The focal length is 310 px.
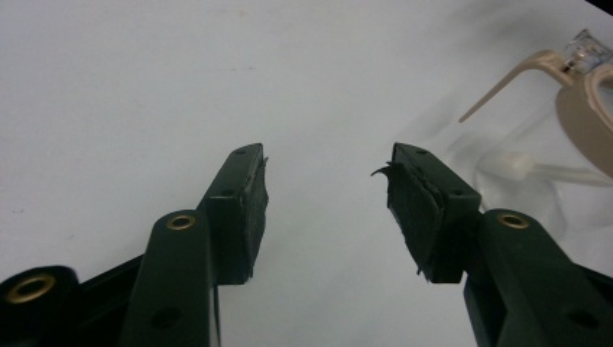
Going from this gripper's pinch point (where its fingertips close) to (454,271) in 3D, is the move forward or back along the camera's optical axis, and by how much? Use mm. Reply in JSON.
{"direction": "back", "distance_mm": 30}

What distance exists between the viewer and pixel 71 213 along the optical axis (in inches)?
6.72

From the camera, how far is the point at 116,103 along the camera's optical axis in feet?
0.69

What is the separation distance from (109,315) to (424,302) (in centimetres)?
16.9

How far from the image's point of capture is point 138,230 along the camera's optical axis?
173 mm

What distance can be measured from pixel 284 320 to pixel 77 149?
16.0 cm

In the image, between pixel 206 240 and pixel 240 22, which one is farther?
pixel 240 22

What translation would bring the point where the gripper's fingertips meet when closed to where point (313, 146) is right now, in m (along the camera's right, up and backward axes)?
(-0.005, 0.021, -0.113)

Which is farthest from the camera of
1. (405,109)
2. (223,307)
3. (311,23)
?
(311,23)

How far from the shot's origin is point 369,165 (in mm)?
225

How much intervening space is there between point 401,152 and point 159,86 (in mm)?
192

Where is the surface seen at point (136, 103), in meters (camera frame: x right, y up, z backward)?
(-0.117, 0.049, -0.215)

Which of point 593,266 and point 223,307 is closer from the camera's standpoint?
point 223,307

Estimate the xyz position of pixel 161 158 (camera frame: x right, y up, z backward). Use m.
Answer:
(-0.092, 0.010, -0.198)

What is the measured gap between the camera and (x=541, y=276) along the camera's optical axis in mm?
57

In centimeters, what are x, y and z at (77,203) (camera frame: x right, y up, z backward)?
(-12.8, -1.6, -17.4)

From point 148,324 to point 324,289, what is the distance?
138 mm

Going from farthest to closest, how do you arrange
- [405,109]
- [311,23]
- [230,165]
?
[311,23], [405,109], [230,165]

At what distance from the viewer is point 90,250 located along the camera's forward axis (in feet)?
0.54

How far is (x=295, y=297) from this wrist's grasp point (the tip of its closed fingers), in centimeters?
9.0

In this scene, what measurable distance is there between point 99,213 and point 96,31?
0.514 feet

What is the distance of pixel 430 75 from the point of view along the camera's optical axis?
11.47 inches

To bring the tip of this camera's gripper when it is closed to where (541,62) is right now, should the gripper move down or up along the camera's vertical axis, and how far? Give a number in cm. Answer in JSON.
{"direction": "up", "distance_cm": 6.5}

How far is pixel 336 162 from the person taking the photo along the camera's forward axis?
0.22 m

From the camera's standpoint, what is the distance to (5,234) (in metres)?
0.16

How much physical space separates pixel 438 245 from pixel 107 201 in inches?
6.96

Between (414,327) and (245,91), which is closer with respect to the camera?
(414,327)
